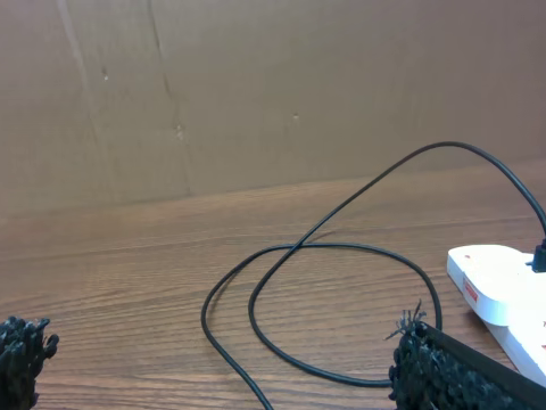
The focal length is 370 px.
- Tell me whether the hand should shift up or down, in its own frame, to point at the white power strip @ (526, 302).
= down
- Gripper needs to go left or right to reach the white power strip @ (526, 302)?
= right
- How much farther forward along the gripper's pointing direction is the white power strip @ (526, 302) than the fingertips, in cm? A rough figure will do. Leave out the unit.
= 14
